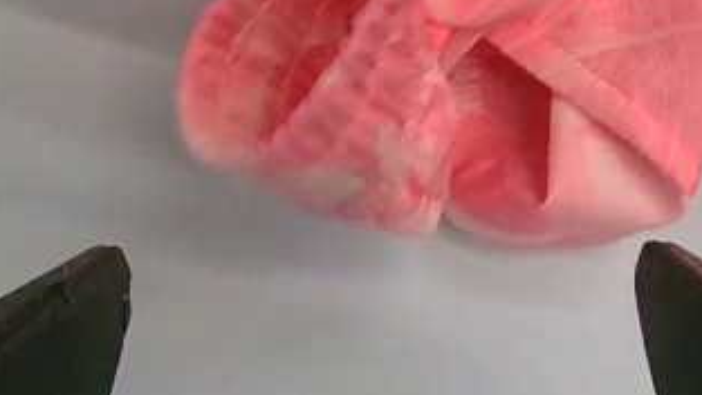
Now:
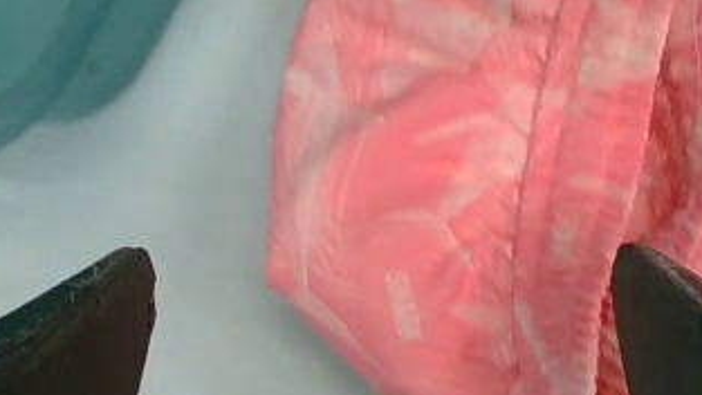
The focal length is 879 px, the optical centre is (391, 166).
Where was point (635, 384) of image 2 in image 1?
on the gripper
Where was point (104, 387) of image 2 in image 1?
on the gripper
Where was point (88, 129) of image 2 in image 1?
out of view
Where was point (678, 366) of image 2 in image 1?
on the gripper
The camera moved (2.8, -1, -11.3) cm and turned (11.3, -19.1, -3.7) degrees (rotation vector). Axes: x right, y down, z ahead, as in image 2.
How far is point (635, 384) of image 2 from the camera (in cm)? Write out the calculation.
Same point in image 1: it moves with the camera, so can't triangulate
Estimated depth: about 13.8 cm
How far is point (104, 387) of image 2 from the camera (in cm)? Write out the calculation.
Same point in image 1: it moves with the camera, so can't triangulate
Estimated depth: about 12.4 cm
